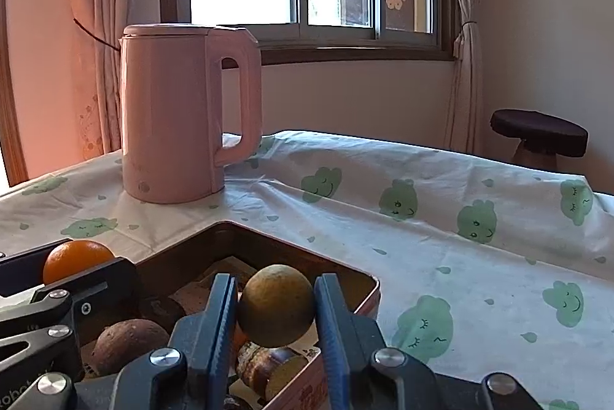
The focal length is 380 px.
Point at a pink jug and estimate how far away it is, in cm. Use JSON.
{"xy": [177, 156], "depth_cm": 44.1}
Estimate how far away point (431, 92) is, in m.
2.011
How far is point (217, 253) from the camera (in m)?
0.320
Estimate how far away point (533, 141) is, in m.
1.605
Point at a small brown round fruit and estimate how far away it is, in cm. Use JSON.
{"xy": [275, 308], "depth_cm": 10.9}
